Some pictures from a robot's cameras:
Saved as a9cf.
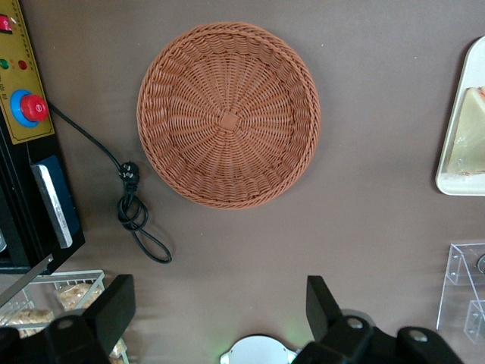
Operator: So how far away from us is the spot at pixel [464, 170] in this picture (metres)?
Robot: 0.486
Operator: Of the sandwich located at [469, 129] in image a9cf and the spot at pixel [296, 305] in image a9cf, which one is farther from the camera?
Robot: spot at pixel [296, 305] in image a9cf
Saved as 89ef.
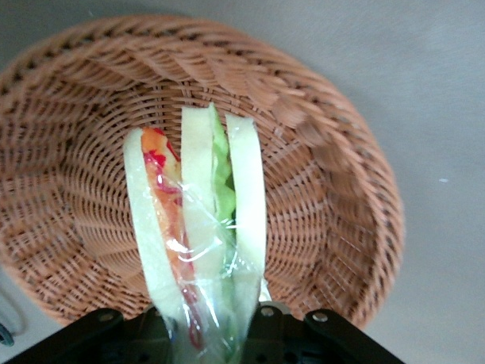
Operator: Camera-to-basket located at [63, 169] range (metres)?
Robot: 0.245
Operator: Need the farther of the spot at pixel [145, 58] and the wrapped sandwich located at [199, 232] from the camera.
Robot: spot at pixel [145, 58]
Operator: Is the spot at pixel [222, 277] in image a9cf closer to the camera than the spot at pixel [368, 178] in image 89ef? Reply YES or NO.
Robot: NO.
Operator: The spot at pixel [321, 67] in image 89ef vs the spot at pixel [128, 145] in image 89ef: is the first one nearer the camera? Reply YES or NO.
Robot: NO.
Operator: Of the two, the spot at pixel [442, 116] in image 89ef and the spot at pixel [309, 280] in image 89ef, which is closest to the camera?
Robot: spot at pixel [442, 116] in image 89ef
